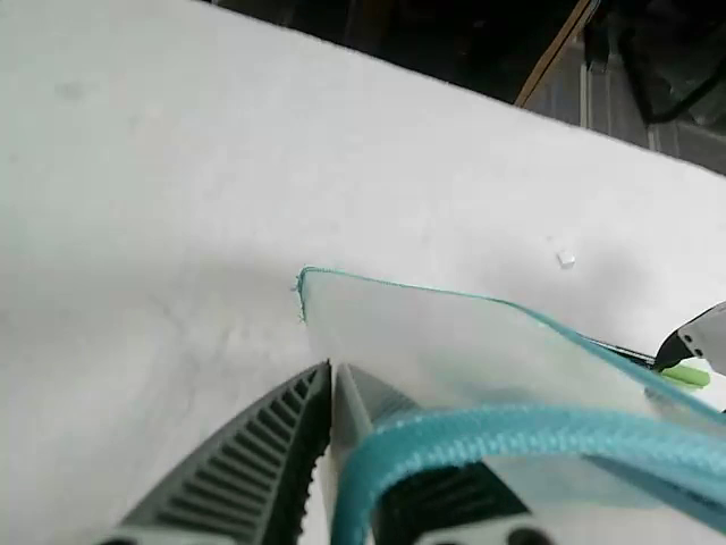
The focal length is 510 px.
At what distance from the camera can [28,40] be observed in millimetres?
448

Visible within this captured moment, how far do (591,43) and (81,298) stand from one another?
195.0 cm

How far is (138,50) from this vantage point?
45.8 centimetres

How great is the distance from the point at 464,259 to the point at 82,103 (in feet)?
1.100

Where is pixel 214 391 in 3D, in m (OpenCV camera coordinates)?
(-0.095, 0.073, 0.329)

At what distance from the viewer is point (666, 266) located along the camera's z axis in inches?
16.85

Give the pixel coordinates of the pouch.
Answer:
[454,342]

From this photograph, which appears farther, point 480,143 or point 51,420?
point 480,143

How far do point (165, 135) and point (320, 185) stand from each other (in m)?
0.132

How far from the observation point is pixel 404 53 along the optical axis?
1.237m

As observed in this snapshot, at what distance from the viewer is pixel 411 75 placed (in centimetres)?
49.0

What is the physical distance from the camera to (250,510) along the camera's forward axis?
0.083m

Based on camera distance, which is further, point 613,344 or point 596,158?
point 596,158

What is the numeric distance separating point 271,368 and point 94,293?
0.130 meters

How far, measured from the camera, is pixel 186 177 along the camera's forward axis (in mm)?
401

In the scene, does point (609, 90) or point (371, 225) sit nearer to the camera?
point (371, 225)

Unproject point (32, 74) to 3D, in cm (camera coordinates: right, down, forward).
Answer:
(-27.7, -17.0, 42.9)

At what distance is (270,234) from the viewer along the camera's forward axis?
0.387 meters
